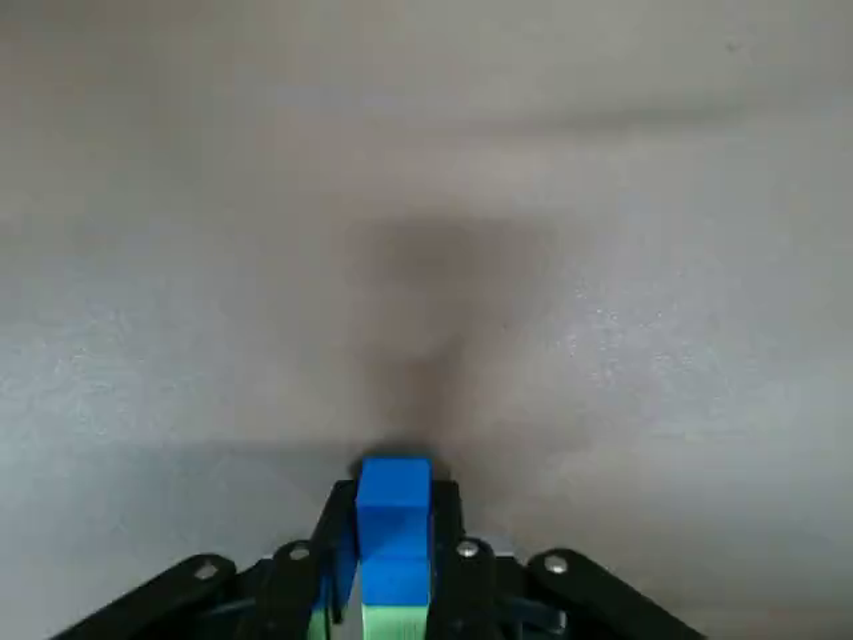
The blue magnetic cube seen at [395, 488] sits 0.8 inches from the gripper's fingertips.
